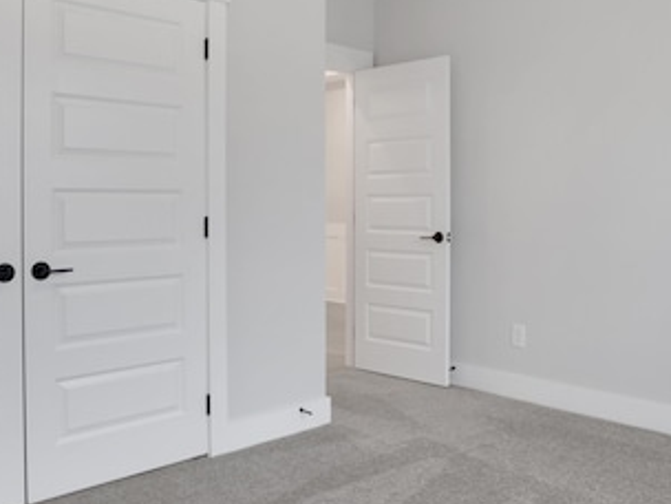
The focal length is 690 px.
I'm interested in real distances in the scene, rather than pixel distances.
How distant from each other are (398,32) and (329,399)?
2.64 metres

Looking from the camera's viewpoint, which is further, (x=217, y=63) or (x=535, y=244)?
(x=535, y=244)

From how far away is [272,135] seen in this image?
3.60m

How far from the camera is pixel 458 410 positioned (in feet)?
13.6

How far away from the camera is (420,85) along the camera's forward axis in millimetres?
4650

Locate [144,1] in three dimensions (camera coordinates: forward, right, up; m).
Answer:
(3.12, -0.85, 1.13)

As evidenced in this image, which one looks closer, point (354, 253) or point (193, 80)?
point (193, 80)

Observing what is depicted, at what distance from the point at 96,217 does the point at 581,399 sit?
9.32 ft

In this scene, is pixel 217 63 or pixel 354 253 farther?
pixel 354 253

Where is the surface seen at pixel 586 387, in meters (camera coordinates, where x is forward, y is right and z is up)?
(4.02, 1.48, -0.79)

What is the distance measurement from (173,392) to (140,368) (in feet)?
0.70

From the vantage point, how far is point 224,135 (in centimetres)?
340

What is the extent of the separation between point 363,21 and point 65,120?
276 cm

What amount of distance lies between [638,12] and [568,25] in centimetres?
44

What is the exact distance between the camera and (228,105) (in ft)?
11.2

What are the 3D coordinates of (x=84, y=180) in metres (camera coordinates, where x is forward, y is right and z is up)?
(3.01, -1.05, 0.31)

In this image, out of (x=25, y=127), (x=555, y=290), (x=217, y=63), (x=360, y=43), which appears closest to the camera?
(x=25, y=127)

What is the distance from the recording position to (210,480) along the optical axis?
10.4 feet

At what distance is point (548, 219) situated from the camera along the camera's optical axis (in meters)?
4.16

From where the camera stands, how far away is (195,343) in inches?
134

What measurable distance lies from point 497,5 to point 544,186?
4.01ft

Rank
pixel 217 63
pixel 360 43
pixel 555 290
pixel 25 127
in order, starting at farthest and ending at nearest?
pixel 360 43 → pixel 555 290 → pixel 217 63 → pixel 25 127

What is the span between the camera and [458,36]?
457 centimetres
